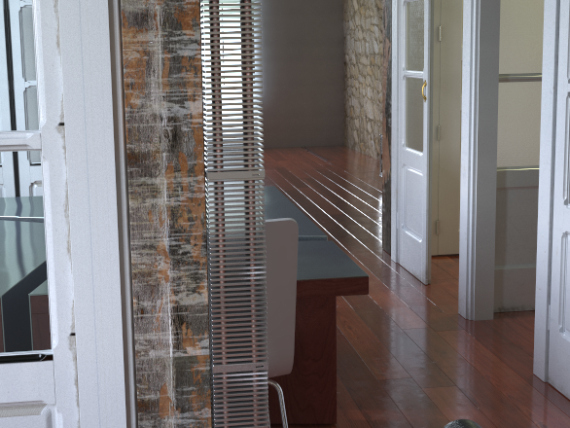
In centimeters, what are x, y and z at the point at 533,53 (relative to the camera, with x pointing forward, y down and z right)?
(418, -77, 119)

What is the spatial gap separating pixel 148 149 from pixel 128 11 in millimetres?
268

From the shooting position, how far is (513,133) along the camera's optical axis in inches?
167

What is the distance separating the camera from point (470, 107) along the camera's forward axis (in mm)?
4089

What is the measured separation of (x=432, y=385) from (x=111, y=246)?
208cm

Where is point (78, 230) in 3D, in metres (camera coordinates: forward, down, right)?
(1.69, 0.03, -0.41)

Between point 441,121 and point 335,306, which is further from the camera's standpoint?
point 441,121

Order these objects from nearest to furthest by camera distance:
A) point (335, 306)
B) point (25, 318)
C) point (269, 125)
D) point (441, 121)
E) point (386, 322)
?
point (25, 318)
point (335, 306)
point (386, 322)
point (441, 121)
point (269, 125)

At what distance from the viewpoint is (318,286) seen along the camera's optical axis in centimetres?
256

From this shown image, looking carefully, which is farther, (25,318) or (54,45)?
(25,318)

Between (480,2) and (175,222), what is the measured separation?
8.91 feet

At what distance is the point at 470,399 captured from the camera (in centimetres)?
334

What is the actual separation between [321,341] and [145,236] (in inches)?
57.7

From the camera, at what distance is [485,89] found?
13.3 ft

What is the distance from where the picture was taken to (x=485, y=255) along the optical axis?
166 inches

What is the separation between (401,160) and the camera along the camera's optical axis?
5198 mm

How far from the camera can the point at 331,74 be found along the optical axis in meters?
11.5

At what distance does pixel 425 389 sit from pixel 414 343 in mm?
526

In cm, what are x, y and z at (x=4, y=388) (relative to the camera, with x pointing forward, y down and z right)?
(173, 35, -57)

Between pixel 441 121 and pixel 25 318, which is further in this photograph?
pixel 441 121

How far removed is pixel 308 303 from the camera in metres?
3.03

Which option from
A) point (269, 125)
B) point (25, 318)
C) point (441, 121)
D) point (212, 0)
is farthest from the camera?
point (269, 125)

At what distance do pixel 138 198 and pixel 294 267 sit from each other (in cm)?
60
